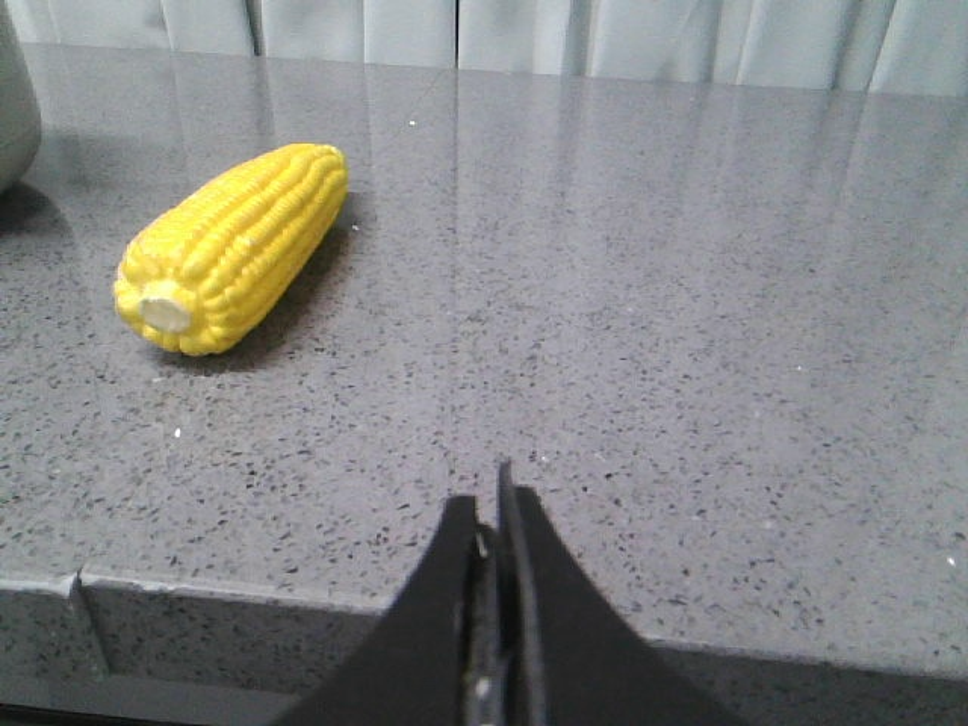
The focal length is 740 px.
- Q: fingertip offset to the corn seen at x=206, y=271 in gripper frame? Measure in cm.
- left: 9.6 cm, up: 0.6 cm and forward: 14.6 cm
